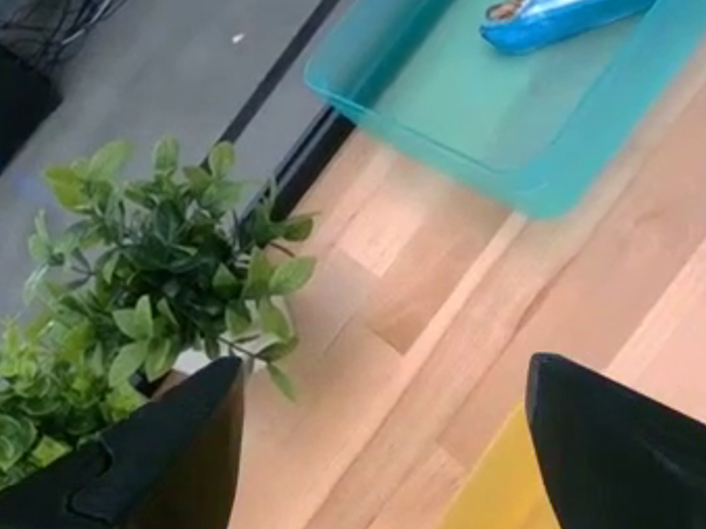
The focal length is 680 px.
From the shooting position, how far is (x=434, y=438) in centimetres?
36.3

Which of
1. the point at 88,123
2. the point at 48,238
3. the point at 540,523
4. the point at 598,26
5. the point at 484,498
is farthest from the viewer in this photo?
the point at 88,123

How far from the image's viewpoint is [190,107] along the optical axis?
7.355 feet

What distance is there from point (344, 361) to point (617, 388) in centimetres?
32.5

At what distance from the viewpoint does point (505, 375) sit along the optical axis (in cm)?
35.8

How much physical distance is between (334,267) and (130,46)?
2.530m

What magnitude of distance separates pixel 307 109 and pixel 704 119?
1.635 metres

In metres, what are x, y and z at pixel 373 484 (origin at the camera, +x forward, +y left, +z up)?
(0.369, -0.010, -0.120)

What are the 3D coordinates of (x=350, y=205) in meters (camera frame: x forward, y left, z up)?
(0.462, 0.003, 0.040)

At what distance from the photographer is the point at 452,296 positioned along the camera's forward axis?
15.48 inches

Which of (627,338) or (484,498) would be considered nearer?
(484,498)

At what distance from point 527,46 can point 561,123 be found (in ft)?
0.206

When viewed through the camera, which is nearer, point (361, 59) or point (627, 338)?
point (627, 338)

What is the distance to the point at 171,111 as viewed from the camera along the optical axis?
2291mm

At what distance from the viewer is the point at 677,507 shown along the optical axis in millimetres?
69

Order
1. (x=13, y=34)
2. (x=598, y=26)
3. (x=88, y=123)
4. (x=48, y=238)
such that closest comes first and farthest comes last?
(x=48, y=238)
(x=598, y=26)
(x=88, y=123)
(x=13, y=34)

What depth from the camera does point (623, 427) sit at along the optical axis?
8.0cm

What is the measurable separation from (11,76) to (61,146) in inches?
15.01

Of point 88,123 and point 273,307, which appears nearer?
point 273,307

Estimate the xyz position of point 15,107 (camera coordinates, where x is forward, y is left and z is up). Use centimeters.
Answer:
(269.5, 140.5, 65.5)

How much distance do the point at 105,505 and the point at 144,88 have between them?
259.1 cm

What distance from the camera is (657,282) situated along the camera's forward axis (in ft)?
1.117

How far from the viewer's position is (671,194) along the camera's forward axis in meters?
0.356
